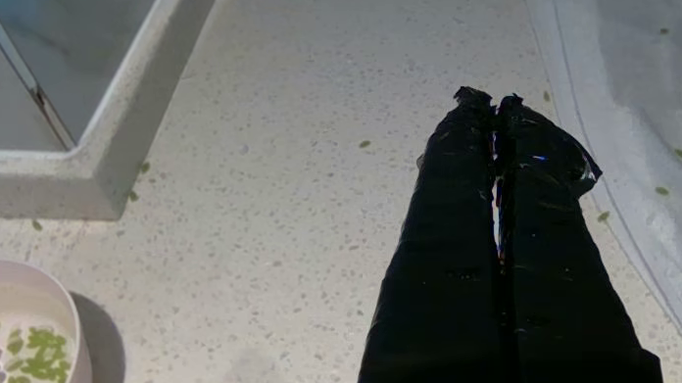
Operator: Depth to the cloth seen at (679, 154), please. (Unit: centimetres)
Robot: Somewhere near 38.6 cm.
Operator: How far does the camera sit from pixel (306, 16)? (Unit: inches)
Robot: The camera is 20.4 in from pixel (306, 16).
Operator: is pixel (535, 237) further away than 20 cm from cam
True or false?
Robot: false
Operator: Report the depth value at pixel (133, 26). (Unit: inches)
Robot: Roughly 17.5 in from the viewpoint.
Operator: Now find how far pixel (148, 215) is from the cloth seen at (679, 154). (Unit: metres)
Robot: It's about 0.337 m.
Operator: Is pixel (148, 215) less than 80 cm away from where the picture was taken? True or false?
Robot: true
